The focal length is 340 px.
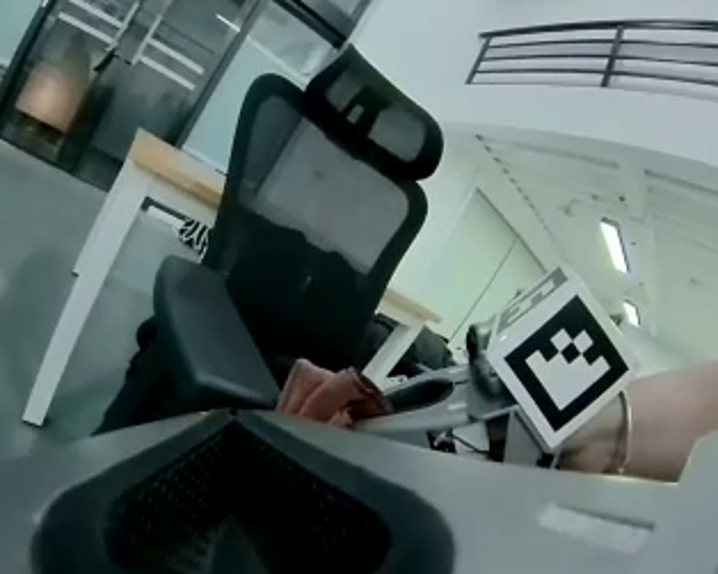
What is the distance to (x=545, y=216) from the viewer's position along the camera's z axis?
16.129 ft

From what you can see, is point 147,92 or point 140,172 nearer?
point 140,172

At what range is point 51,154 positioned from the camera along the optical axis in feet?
6.419

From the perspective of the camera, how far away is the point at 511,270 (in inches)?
215.70

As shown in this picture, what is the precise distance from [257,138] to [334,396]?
0.465 meters

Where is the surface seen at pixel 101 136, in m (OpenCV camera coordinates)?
(-2.080, -1.275, 2.160)

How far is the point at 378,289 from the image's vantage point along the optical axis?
821mm

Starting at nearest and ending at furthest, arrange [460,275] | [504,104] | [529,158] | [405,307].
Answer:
[405,307] → [504,104] → [529,158] → [460,275]

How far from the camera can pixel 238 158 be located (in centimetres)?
52.6

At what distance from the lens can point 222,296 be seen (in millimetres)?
325

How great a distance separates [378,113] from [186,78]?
267.4cm

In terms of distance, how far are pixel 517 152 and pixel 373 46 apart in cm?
192.5

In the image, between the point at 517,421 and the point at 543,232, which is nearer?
the point at 517,421

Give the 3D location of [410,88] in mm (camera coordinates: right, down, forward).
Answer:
(619, -1962, 3293)

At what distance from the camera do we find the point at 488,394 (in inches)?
8.63

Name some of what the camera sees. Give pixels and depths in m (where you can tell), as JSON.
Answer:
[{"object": "chair", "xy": [314, 204], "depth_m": 0.651}, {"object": "cloth", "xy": [323, 394], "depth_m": 0.253}, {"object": "armrest", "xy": [200, 328]}]

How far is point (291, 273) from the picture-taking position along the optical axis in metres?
0.648

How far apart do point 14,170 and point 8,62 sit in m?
1.103
